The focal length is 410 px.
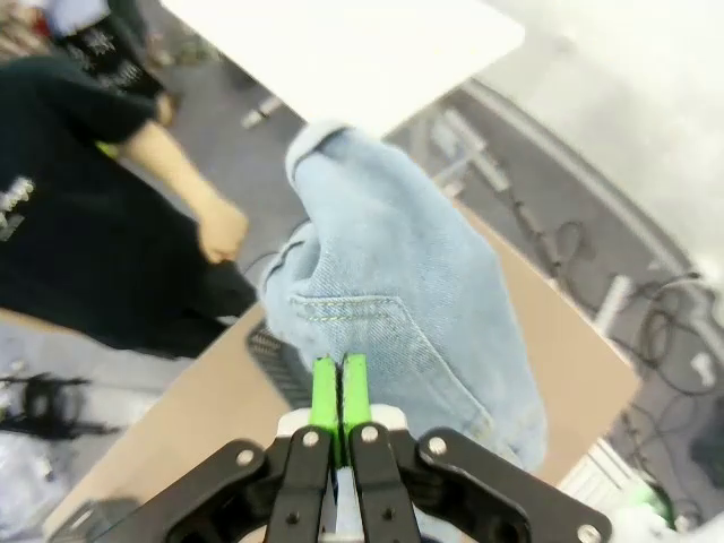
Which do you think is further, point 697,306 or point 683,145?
point 697,306

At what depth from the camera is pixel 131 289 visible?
2.055 feet

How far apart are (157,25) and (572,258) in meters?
3.185

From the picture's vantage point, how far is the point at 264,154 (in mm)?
1904

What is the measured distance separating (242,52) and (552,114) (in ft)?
4.430

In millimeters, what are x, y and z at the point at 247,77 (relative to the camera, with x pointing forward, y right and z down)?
(2097, -657, -1167)

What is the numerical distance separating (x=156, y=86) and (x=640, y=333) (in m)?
2.706

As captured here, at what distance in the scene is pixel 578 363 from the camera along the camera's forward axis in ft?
2.047

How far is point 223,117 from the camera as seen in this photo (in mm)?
2030

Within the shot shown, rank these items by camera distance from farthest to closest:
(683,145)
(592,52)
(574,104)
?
(574,104)
(592,52)
(683,145)

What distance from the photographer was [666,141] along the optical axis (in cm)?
116.3

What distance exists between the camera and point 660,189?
4.427 feet

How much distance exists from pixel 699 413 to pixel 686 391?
133 mm

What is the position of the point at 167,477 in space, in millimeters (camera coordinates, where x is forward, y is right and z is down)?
(654, -365, 368)

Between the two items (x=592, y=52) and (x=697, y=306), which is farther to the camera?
(x=697, y=306)

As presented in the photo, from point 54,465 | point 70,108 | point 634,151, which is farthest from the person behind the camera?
point 54,465

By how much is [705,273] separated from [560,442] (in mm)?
1439

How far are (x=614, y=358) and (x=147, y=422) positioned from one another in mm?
868

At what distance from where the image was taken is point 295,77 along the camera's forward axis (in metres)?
0.908

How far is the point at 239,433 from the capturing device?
2.182 ft

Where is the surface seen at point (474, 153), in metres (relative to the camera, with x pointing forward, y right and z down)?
(1.715, 0.495, -0.566)

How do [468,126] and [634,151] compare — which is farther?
[468,126]

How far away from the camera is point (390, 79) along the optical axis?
2.843 feet
